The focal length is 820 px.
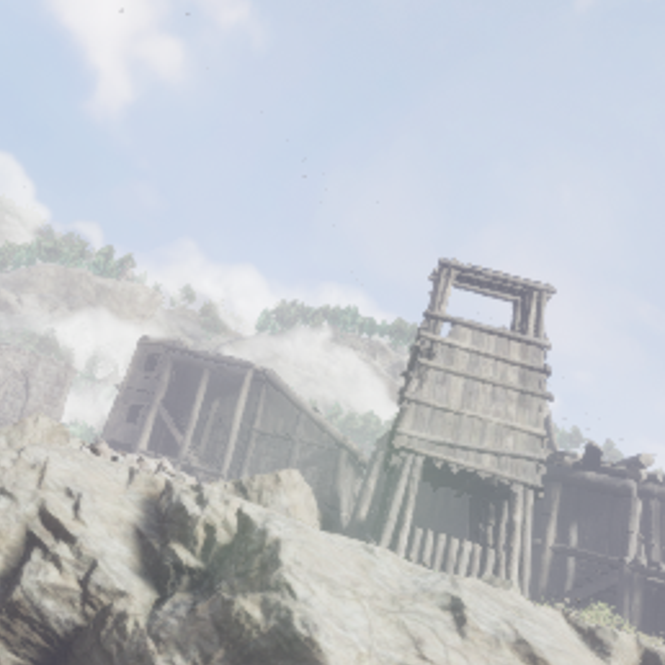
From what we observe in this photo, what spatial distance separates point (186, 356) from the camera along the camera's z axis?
4367 cm

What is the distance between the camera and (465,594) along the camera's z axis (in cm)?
1498

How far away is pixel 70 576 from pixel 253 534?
10.3 feet

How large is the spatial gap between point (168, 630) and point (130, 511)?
2882mm

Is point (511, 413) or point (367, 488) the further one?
point (367, 488)

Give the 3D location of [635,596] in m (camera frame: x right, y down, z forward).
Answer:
(8.18, 7.01, 26.46)

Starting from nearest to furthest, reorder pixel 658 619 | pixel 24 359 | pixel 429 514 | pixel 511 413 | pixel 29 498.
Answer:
pixel 29 498, pixel 511 413, pixel 658 619, pixel 429 514, pixel 24 359

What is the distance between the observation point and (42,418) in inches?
687

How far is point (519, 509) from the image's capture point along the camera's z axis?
22455 millimetres

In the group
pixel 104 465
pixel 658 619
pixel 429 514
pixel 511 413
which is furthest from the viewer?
pixel 429 514

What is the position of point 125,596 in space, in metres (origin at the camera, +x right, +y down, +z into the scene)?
(-3.49, 4.15, 14.15)

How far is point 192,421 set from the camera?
42.3 metres

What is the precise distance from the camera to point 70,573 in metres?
14.3

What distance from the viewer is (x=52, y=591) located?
14.1 m

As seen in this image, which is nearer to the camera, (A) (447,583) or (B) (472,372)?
(A) (447,583)

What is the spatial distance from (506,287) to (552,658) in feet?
42.6

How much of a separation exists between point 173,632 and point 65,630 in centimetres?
221

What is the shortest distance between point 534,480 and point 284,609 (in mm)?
11444

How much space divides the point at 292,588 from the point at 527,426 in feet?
38.0

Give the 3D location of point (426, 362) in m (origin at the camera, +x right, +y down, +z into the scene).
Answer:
(2.35, 0.59, 23.36)

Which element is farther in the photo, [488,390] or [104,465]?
[488,390]

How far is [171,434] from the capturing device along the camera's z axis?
1763 inches

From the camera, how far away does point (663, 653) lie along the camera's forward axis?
55.4 ft
